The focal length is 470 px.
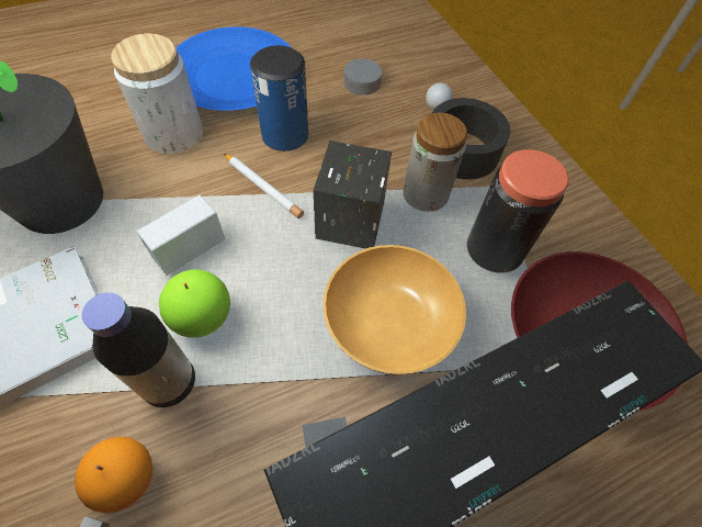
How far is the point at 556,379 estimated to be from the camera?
0.220m

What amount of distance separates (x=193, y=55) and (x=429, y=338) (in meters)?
0.575

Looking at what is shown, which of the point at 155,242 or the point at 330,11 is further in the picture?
the point at 330,11

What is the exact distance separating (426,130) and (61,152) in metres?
0.382

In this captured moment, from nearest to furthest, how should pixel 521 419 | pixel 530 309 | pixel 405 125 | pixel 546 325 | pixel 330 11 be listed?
pixel 521 419, pixel 546 325, pixel 530 309, pixel 405 125, pixel 330 11

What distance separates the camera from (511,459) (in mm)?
201

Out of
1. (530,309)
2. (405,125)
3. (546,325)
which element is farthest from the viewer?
(405,125)

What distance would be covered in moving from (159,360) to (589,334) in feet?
1.057

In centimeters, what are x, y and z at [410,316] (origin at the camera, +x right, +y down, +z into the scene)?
(6.6, 5.9, 52.3)

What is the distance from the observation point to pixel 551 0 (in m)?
2.085

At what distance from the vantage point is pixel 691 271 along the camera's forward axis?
135.6 cm

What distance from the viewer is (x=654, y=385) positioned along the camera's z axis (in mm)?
220

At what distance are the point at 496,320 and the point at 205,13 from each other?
71.2 cm

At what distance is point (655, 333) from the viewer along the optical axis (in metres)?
0.235

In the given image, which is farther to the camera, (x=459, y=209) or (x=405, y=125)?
(x=405, y=125)

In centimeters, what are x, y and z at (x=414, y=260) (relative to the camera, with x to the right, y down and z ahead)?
(7.1, -0.3, 53.5)

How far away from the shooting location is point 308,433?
1.422 ft

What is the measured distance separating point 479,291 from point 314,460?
39.0cm

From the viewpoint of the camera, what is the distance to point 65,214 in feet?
1.790

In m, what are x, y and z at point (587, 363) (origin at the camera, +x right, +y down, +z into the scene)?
(0.113, 0.048, 0.225)

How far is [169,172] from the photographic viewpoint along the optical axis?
0.628m

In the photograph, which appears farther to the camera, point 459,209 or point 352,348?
point 459,209

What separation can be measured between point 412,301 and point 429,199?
0.132 m
